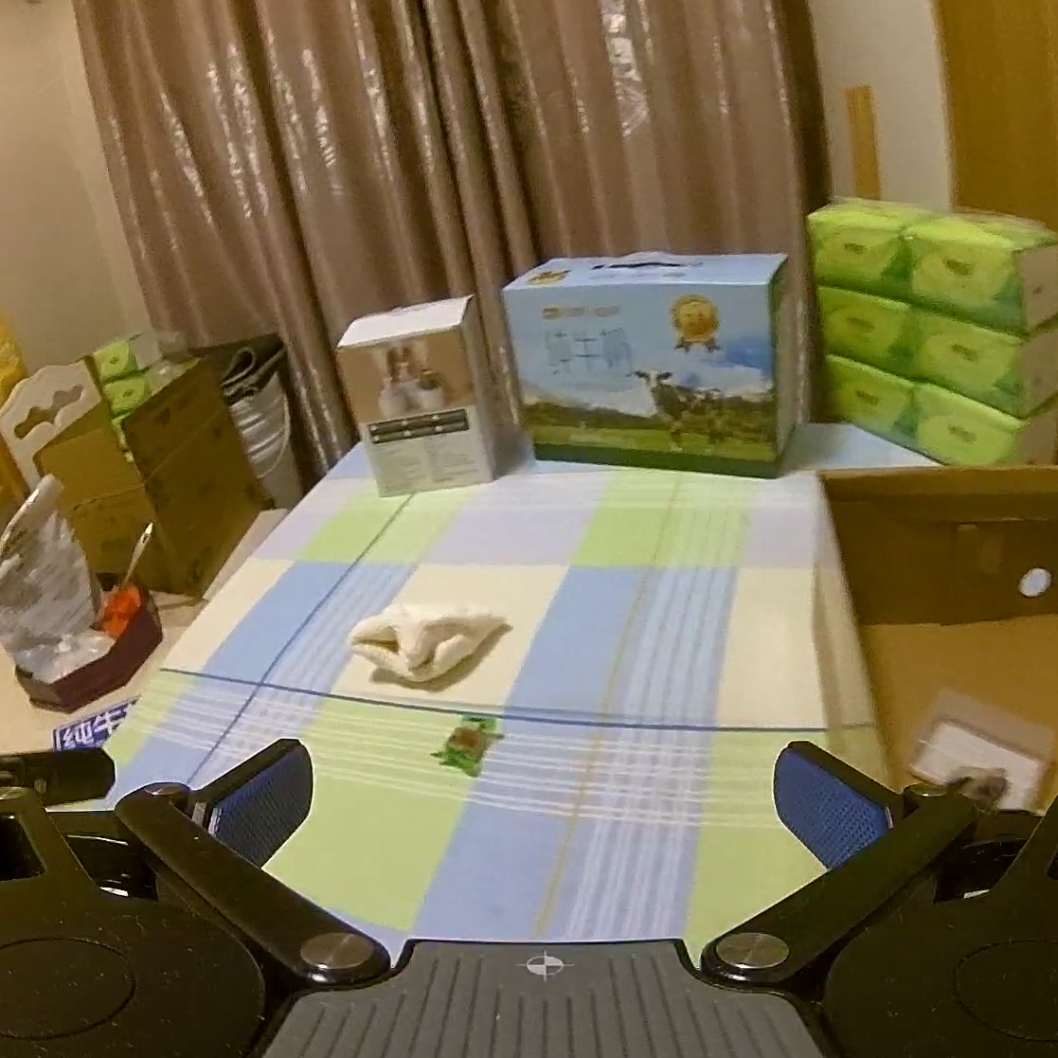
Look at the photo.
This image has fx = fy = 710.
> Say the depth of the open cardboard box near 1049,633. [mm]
The photo places the open cardboard box near 1049,633 at a depth of 428 mm.
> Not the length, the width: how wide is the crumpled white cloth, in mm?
The span of the crumpled white cloth from edge to edge is 56 mm.
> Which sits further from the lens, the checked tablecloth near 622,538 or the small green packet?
When the small green packet and the checked tablecloth are compared by camera distance, the farther is the checked tablecloth.
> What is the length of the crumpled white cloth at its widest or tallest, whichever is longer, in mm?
From one end to the other, the crumpled white cloth is roughly 99 mm.
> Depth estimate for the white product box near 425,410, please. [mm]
From where the picture was taken, the white product box near 425,410 is about 716 mm away.
